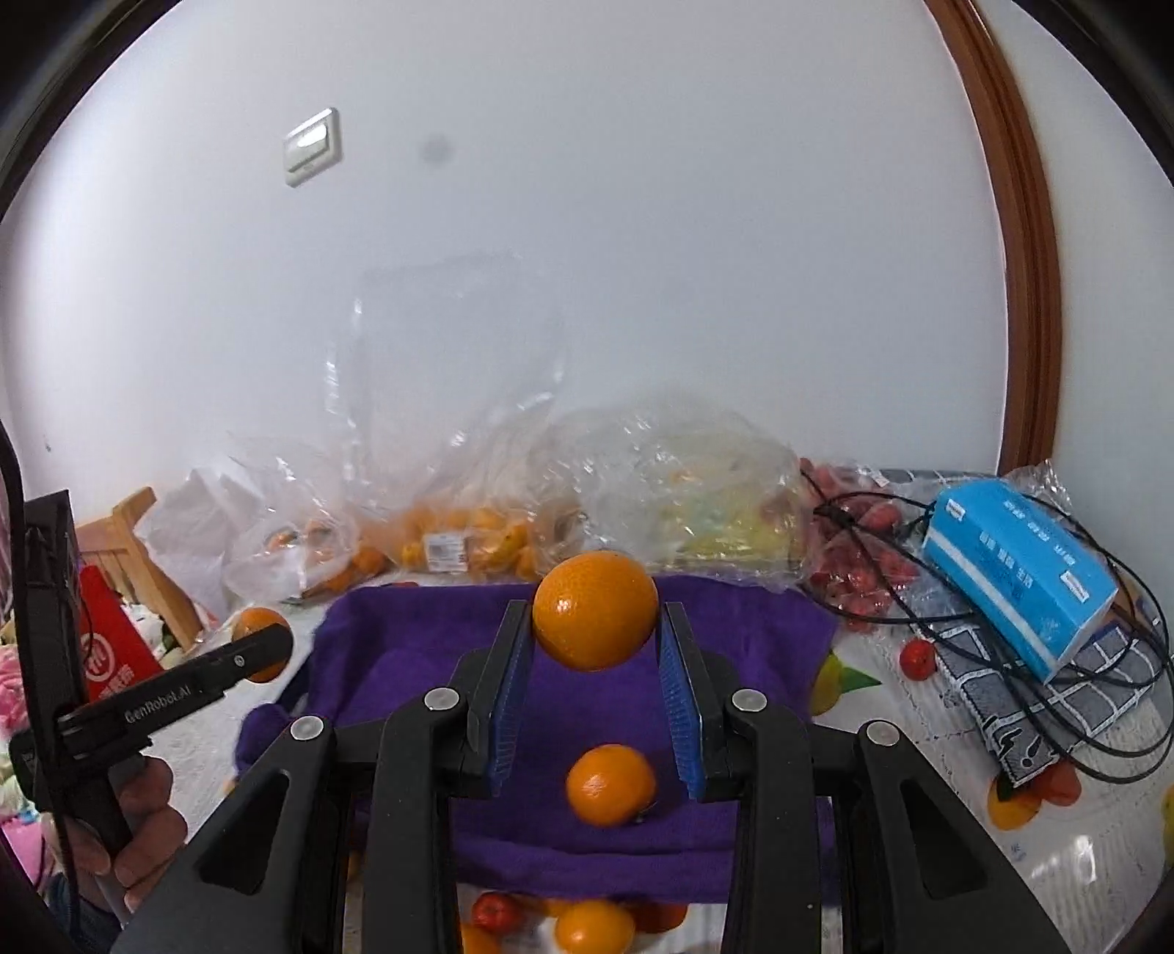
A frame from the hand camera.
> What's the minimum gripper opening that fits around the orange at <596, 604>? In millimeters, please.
32 millimeters
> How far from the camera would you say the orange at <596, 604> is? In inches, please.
4.1 inches
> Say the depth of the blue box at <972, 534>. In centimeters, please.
22.9 centimeters
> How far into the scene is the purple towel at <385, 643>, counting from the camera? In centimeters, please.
33.5 centimeters
